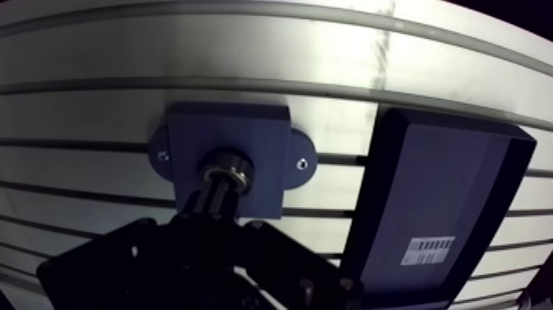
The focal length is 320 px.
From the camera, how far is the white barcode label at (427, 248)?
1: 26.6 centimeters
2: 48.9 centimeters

1

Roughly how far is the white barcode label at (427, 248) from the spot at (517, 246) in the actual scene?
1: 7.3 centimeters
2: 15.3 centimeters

2

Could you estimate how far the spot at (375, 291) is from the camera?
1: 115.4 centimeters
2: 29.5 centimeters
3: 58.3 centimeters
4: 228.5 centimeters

2

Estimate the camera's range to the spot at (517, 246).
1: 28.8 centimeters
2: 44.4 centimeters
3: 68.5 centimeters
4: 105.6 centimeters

1

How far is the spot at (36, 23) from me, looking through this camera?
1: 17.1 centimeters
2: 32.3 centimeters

1

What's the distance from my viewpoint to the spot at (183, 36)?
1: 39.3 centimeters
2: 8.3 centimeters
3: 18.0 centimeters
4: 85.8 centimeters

3

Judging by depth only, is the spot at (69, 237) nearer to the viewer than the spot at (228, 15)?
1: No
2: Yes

1

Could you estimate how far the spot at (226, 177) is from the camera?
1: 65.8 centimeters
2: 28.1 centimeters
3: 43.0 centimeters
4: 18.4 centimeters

4

